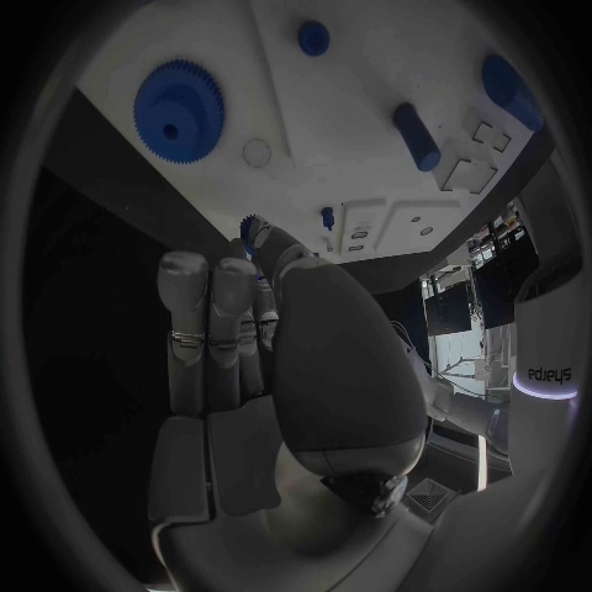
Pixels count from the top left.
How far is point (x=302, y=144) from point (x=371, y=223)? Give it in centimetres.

Approx. 14.2 cm.

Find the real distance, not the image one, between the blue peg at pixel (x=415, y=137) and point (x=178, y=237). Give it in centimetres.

Approx. 26.8 cm.

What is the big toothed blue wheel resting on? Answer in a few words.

The pale work surface

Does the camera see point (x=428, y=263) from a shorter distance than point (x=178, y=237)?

No.

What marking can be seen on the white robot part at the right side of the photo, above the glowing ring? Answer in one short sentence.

It has the word "sharpa" printed on it, appearing upside down.

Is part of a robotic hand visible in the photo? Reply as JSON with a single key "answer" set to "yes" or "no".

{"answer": "yes"}

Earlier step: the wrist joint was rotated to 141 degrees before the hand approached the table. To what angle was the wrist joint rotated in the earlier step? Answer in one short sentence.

The wrist joint was rotated to 141 degrees.

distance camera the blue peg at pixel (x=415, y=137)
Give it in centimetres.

Approx. 6.3 cm.

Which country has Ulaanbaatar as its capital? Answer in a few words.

Mongolia

